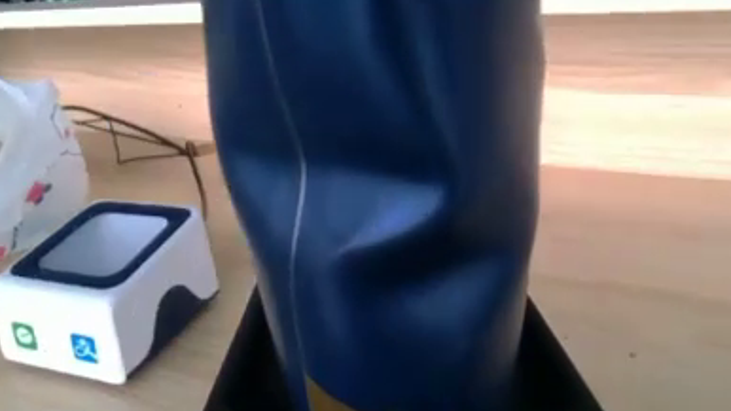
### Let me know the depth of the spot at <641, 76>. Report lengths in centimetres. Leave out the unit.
59.9

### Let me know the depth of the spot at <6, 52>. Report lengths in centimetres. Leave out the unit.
100.0

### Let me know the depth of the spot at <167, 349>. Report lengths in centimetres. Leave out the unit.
42.0

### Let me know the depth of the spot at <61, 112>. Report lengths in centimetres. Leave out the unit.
63.5

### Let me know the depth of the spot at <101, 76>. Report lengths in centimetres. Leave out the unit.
92.9

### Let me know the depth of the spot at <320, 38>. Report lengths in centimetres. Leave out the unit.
5.1

